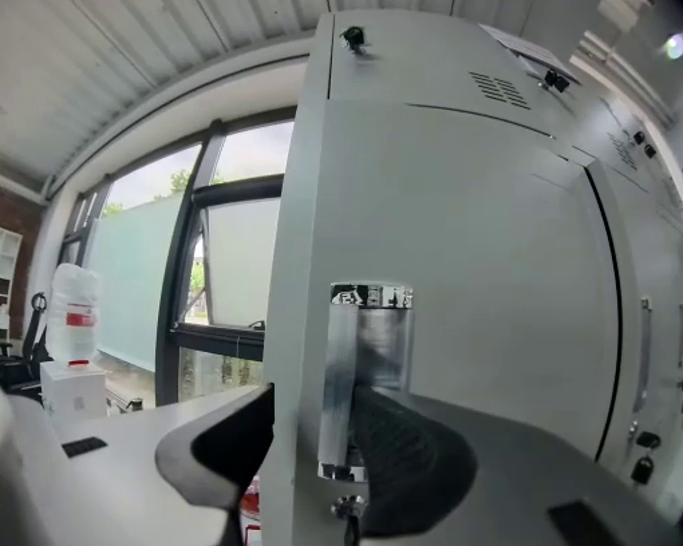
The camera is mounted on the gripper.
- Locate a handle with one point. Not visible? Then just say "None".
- (370, 355)
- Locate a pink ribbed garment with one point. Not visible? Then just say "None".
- None
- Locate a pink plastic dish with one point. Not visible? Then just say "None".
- None
